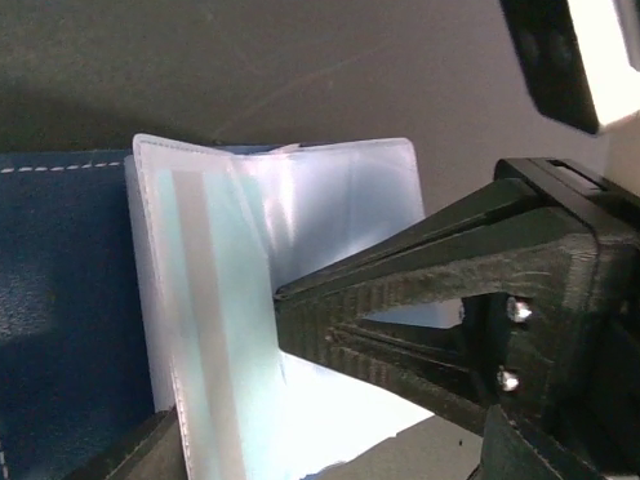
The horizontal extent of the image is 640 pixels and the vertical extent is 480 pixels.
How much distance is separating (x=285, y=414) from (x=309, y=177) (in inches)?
2.69

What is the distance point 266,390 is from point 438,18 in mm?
202

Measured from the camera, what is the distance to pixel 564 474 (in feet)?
0.21

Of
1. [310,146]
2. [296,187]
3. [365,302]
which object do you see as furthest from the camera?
[310,146]

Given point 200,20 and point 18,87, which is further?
point 200,20

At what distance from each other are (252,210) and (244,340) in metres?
0.03

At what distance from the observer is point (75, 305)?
0.355 ft

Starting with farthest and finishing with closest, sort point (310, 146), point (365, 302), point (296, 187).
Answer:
point (310, 146), point (296, 187), point (365, 302)

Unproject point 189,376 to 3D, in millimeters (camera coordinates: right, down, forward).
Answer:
(-26, 27, 99)

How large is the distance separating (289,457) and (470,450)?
137 mm

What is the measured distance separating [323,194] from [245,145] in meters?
0.03

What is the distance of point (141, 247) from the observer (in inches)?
4.01

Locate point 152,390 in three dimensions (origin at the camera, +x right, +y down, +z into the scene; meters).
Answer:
(-0.036, 0.032, 0.107)

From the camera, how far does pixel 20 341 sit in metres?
0.10

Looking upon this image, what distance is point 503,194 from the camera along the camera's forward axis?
137mm

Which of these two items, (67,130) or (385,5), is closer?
(67,130)

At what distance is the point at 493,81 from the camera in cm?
29.4

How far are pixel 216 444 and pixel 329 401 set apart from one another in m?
0.06

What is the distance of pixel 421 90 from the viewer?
22.9 centimetres

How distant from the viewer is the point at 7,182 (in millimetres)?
102

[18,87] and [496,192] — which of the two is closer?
[18,87]

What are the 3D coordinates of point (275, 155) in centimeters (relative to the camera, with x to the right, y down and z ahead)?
(-1.3, -2.4, 14.6)

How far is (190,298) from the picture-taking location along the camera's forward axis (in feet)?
0.34
